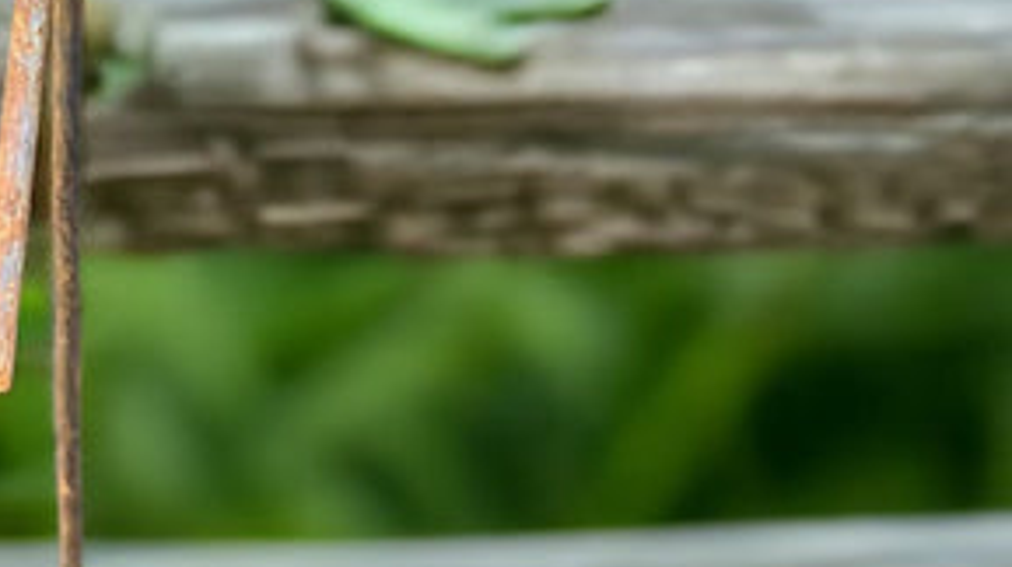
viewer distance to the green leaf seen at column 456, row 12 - 41.4 inches
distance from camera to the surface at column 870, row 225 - 42.4 inches
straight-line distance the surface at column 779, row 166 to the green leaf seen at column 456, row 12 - 3.9 inches
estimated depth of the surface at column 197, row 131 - 41.5 inches
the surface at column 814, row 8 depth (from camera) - 41.8 inches
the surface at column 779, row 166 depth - 41.7 inches
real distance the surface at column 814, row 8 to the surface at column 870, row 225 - 2.6 inches
